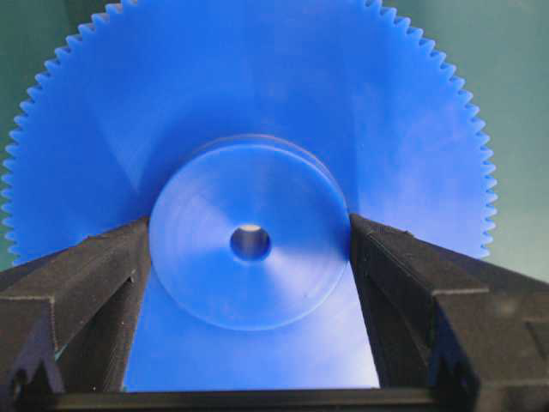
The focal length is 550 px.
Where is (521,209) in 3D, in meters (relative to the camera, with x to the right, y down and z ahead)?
(0.125, 0.004, 0.266)

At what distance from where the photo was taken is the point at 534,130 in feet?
0.836

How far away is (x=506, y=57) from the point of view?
247mm

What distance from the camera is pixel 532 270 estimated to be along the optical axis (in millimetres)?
277

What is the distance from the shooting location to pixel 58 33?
25.2 centimetres

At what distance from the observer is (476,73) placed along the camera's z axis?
0.819 feet

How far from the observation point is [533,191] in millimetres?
263

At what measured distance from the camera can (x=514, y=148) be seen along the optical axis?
0.846 ft

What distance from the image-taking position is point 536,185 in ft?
0.860

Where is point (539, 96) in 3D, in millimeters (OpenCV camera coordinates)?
(127, -49, 250)

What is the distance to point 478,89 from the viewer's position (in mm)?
252

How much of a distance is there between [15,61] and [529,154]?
0.811ft

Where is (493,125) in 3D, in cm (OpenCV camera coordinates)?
(10.7, -3.6, 25.6)
